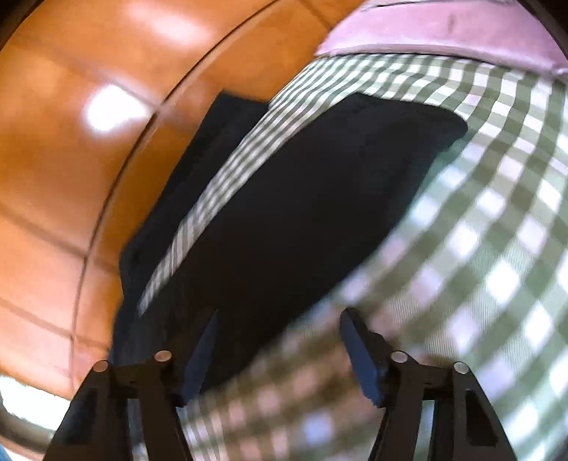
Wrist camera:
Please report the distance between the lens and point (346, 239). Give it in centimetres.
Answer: 13.5 centimetres
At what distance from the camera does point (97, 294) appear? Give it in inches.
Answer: 17.4 inches
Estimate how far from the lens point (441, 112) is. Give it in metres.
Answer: 0.122 metres
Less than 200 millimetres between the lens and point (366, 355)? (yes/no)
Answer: yes
